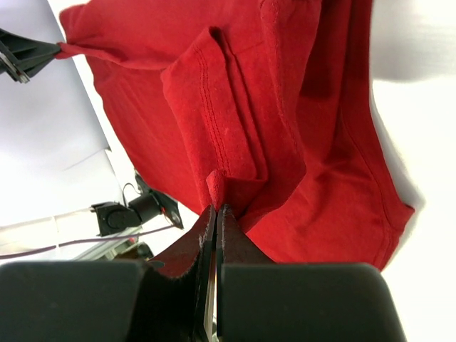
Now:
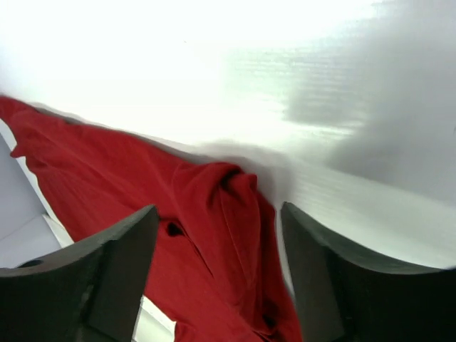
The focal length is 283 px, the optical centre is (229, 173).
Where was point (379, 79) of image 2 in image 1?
out of view
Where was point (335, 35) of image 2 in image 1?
out of view
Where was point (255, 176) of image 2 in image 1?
out of view
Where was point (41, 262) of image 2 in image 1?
on the gripper
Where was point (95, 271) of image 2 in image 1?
on the gripper
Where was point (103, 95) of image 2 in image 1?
out of view
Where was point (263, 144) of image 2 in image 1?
out of view
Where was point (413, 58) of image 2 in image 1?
out of view
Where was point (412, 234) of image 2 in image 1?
out of view
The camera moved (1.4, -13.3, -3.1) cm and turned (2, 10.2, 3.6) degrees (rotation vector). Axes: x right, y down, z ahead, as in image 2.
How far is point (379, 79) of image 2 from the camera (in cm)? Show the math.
Match in image 1: out of view, so can't triangulate
Estimated depth ≈ 12.4 cm
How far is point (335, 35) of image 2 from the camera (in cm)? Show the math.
Match in image 1: out of view, so can't triangulate
Estimated depth ≈ 12.6 cm
